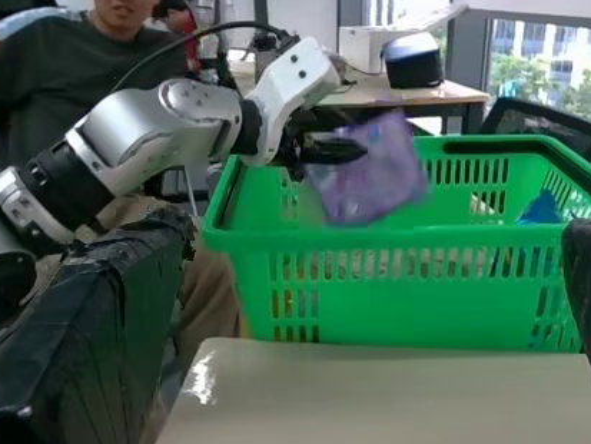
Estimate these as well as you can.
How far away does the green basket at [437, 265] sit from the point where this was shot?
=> Around 46.0 cm
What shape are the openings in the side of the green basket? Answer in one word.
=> Rectangular
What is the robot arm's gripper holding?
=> It is holding a purple package that looks blurry.
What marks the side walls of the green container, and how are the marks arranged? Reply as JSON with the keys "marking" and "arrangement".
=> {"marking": "slots", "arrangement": "rows"}
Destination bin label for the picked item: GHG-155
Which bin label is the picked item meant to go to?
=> Bin label GHG-155
